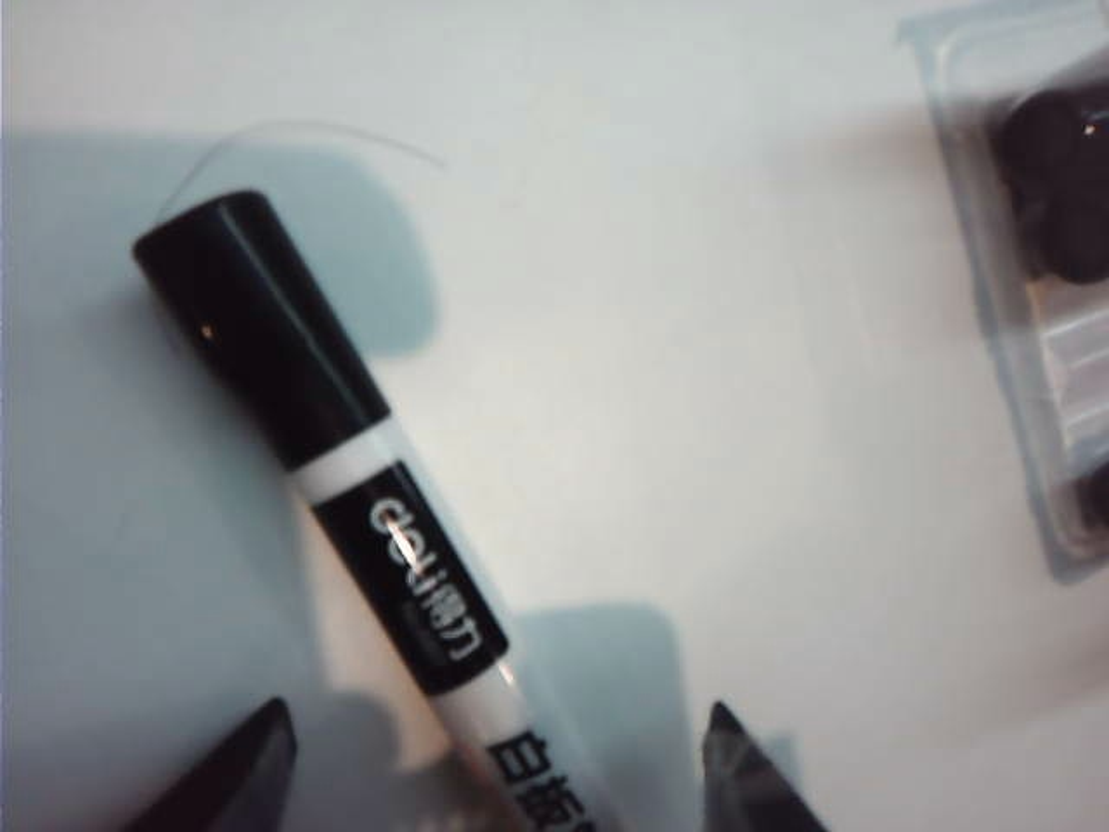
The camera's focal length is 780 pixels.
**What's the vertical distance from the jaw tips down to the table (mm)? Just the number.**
18

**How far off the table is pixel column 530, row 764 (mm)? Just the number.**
15

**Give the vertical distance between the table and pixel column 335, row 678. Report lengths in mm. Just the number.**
0

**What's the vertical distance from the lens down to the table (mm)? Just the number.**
111

